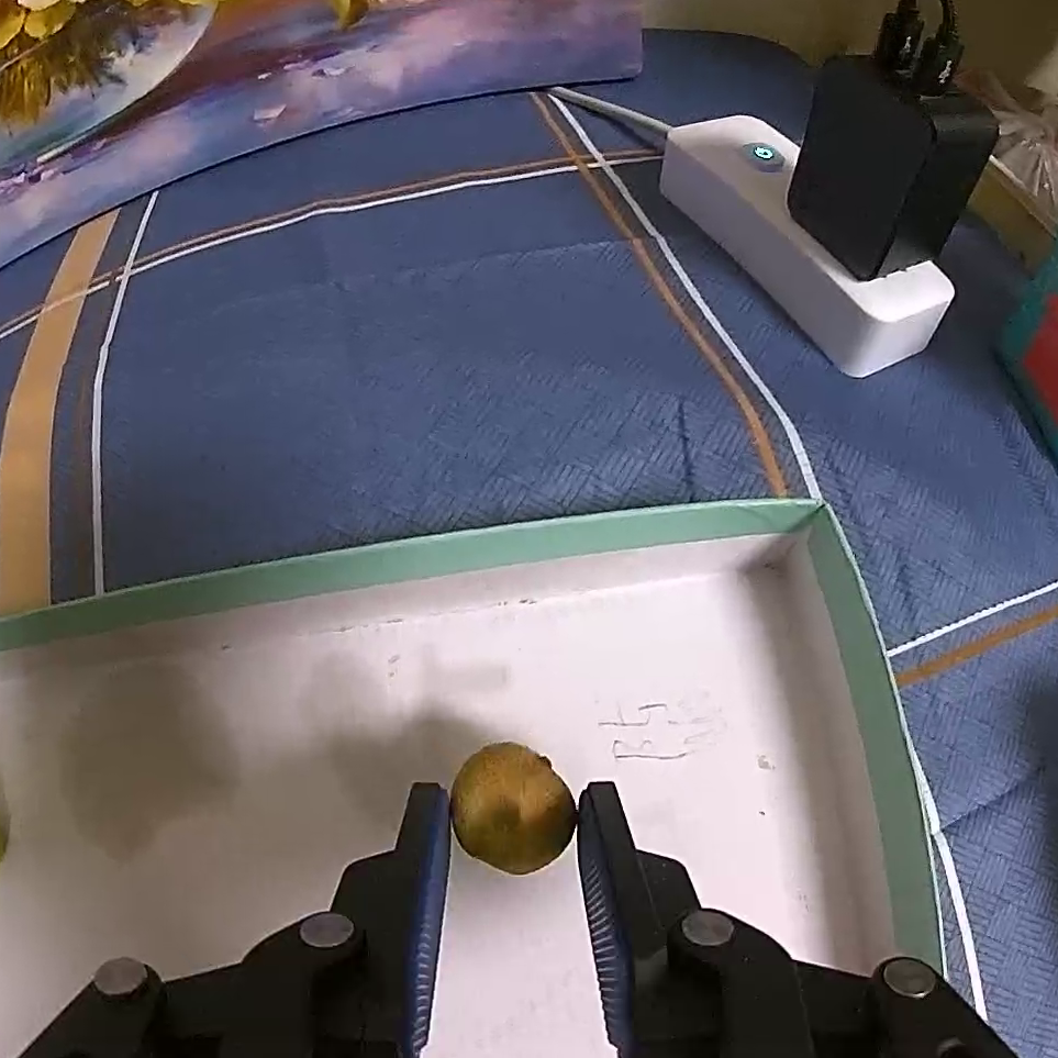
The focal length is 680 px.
Can I get the width of the small brown round fruit @ column 511, row 804? Roughly is fine.
1 inch
How much distance separates the camera from the white tray?
[A] 4 inches [B] 6 inches
B
how far away is the small brown round fruit @ column 511, row 804 from the white tray @ column 188, row 755
[A] 2 inches [B] 1 inch [C] 4 inches [D] 7 inches
C
